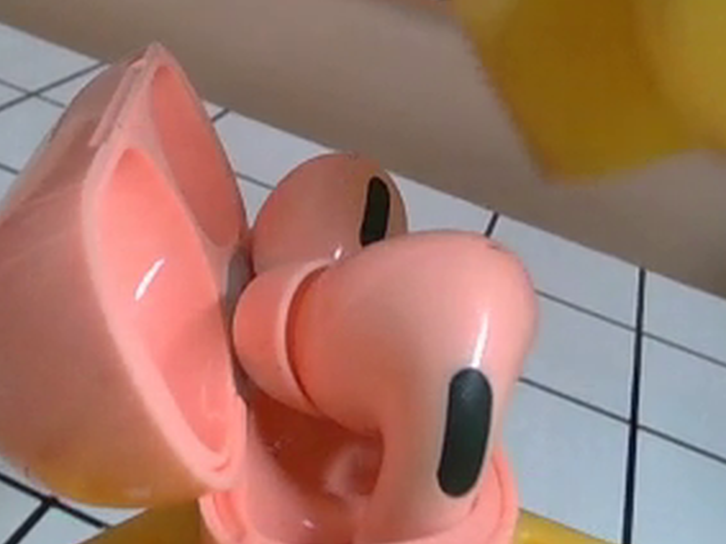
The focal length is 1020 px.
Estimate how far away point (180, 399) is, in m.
0.06
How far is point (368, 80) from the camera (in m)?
0.74
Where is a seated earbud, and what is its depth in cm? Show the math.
Pixel: (401, 342)
Edges: (367, 249), (436, 528)
Span in pixels = sqrt((436 - 367)^2 + (528 - 249)^2) = 287 px
Real span ≈ 1.9 cm
Distance from the camera = focal length * real span / span in pixels = 1020 * 1.9 / 287 = 6.8 cm
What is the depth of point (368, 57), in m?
0.74
